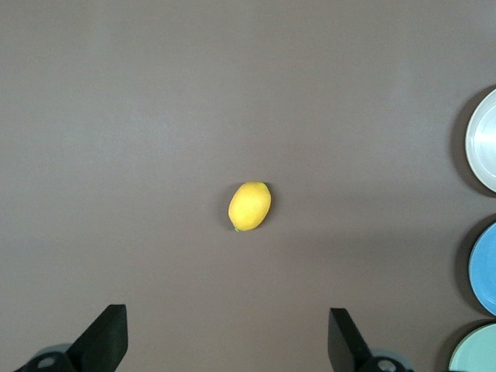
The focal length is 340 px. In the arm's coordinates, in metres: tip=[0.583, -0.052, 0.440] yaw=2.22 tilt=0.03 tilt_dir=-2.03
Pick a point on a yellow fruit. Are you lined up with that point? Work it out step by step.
Yellow fruit: at (250, 205)
Where the gripper would land: (247, 219)
Error right in the picture ~ 0.005 m
Error up in the picture ~ 0.023 m
Picture right, in the arm's axes = (cos(yaw), sin(yaw)) = (cos(2.22), sin(2.22)) = (-0.605, 0.797)
Picture up, in the arm's axes = (-sin(yaw), cos(yaw)) = (-0.797, -0.605)
Move = error right * picture right + error up * picture up = 0.005 * (-0.605, 0.797) + 0.023 * (-0.797, -0.605) = (-0.021, -0.010) m
Goal = tip + move = (0.583, -0.052) + (-0.021, -0.010) = (0.562, -0.062) m
Length of the move = sqrt((-0.021)**2 + (-0.010)**2) = 0.023 m
Lined up (within 0.02 m)? 0.023 >= 0.02, so no
